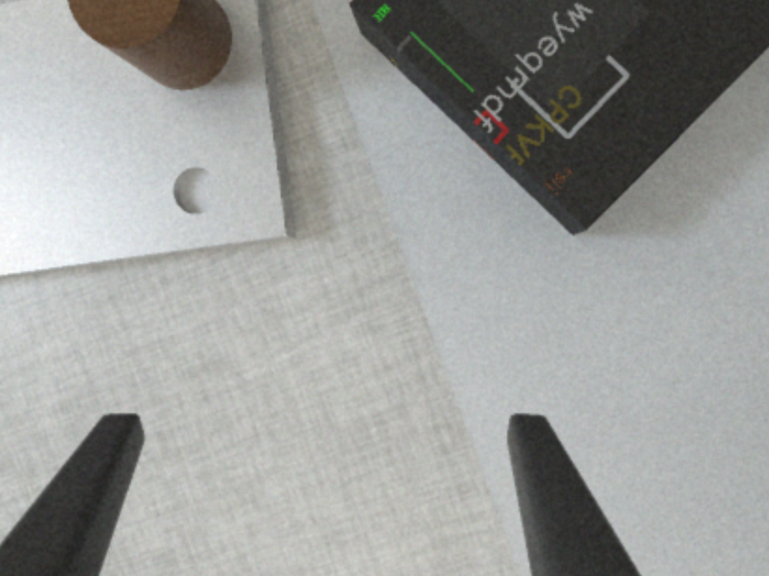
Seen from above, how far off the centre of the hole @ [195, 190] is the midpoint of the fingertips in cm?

9.6

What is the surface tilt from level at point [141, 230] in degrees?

0

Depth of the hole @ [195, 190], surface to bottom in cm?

0.6

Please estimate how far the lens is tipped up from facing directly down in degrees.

6

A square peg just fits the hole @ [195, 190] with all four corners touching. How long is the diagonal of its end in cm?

1.8

